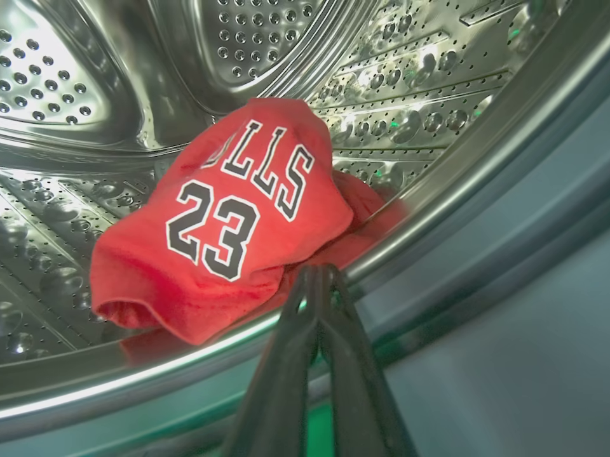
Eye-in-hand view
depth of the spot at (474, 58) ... 20.2 cm
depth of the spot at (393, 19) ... 25.0 cm
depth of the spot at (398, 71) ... 24.6 cm
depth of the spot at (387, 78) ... 25.3 cm
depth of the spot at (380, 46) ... 25.9 cm
